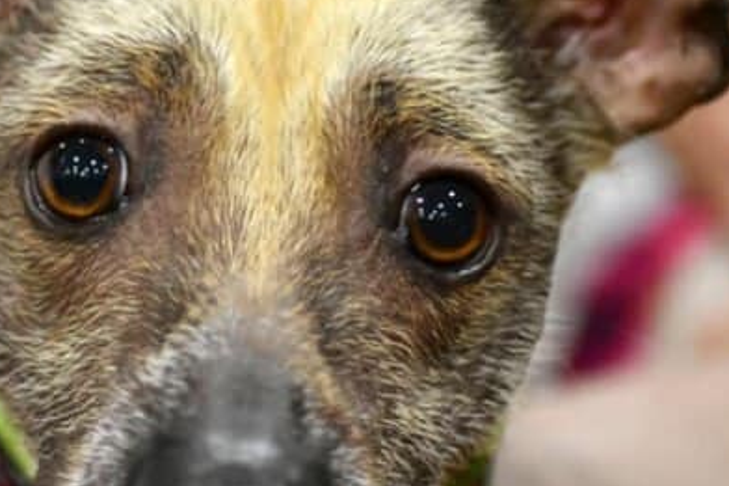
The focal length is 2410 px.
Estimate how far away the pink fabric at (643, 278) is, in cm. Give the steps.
Edge pixels: (683, 200), (581, 377)
Real size ≈ 5.8 cm
Size in the image = √((683 - 581)² + (377 - 200)²) = 204 px
Distance = focal length × real size / size in the image = 2410 × 5.8 / 204 = 68.5 cm
